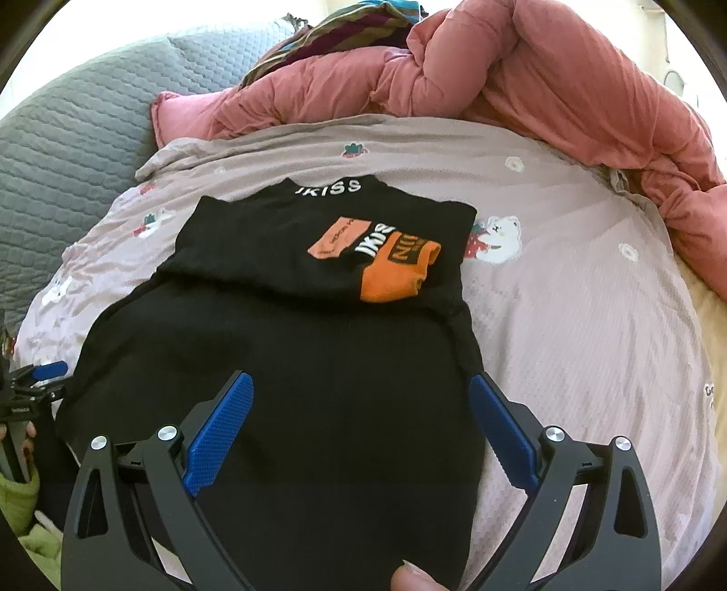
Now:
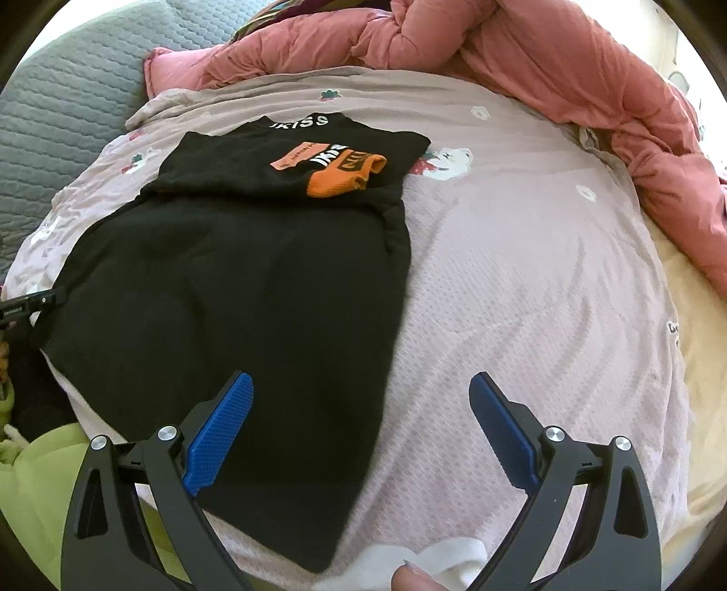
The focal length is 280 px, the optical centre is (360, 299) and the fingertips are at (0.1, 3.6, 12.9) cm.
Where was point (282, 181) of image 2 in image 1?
[327, 278]
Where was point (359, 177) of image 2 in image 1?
[419, 278]
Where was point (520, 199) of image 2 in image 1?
[574, 280]
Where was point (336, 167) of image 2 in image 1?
[386, 259]
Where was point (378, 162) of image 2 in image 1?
[434, 252]
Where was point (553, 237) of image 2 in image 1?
[607, 320]
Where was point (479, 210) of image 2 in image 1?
[539, 302]
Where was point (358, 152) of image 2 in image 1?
[408, 237]
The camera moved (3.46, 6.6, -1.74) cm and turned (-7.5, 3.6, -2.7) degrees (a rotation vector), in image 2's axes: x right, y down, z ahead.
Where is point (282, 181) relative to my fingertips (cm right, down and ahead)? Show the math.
Same point in image 1: (327, 278)
Lens distortion: too large to triangulate
Depth by eye ≈ 24.5 cm
Right of the camera ≈ -7.5 cm
Down from the camera ≈ -11.3 cm
From the fingertips = (right, down, depth) - fingertips = (-7.5, -11.3, 24.5) - (0.1, 3.6, 12.9) = (-7.6, -14.9, 11.6) cm
Between the fingers? no
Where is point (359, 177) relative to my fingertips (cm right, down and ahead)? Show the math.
Same point in image 1: (419, 278)
Lens distortion: too large to triangulate
Depth by eye ≈ 24.2 cm
Right of the camera ≈ -0.1 cm
Down from the camera ≈ -11.2 cm
From the fingertips = (right, down, depth) - fingertips = (-0.1, -11.2, 24.2) - (0.1, 3.6, 12.9) = (-0.2, -14.8, 11.3) cm
Between the fingers? no
